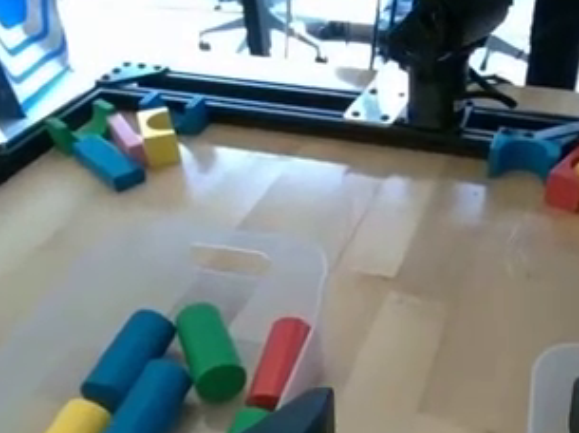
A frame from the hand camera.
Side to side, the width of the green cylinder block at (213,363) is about 28 mm.
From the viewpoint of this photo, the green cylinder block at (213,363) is 349 mm away.
